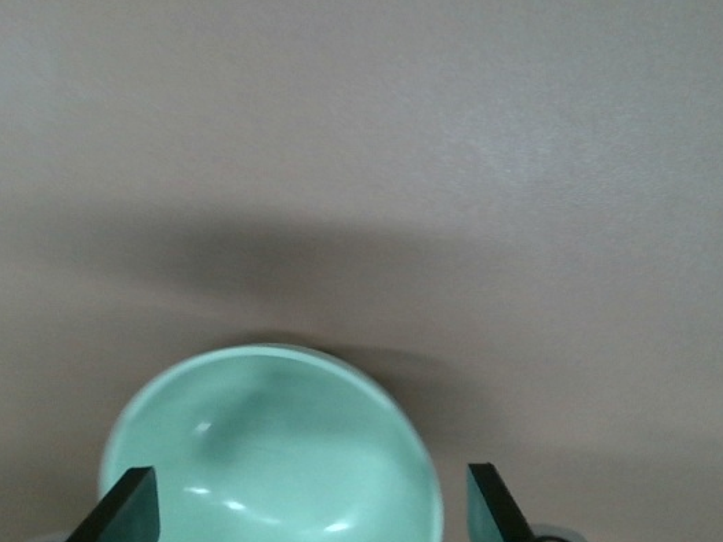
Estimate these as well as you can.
1. Where along the depth axis is the green bowl at (272, 478), counting from the camera? No need to be exact.
around 248 mm
2. What depth does the camera see pixel (561, 114) at? No need to be exact.
around 223 mm
3. depth of pixel (711, 452)
No need to be exact.
around 237 mm
